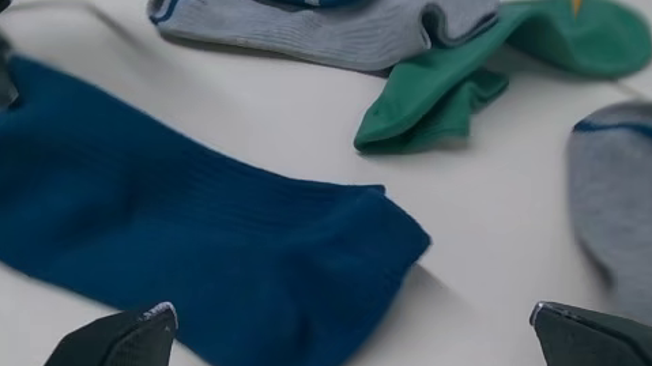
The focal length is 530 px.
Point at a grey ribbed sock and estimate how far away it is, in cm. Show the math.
Location: (447, 7)
Edge pixels: (156, 25), (494, 18)
Apparent span = √((494 - 156)² + (25 - 18)²) = 338 px
True span ≈ 18.0 cm
Distance = focal length × true span / apparent span = 530 × 18.0 / 338 = 28.2 cm
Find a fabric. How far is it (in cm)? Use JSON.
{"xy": [592, 36], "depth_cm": 27.4}
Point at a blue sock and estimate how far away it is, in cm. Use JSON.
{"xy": [281, 270], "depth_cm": 18.9}
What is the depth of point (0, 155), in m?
0.208
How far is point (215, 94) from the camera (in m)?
0.261
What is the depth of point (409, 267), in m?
0.186
